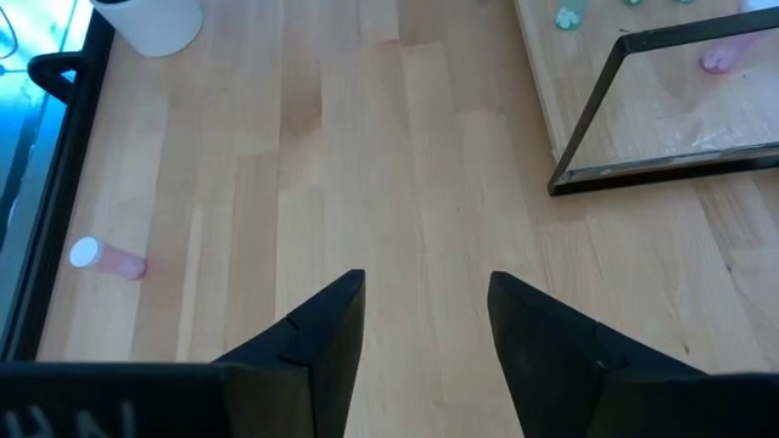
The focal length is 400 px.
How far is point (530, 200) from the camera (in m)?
0.356
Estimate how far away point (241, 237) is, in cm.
38.8
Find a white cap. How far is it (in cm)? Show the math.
Pixel: (84, 252)
Edge pixels: (69, 251), (101, 251)
Apparent size = 101 - 69 = 32 px
Physical size ≈ 2.9 cm
Depth = focal length · physical size / apparent size = 400 · 2.9 / 32 = 36.2 cm
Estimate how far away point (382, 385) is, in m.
0.319
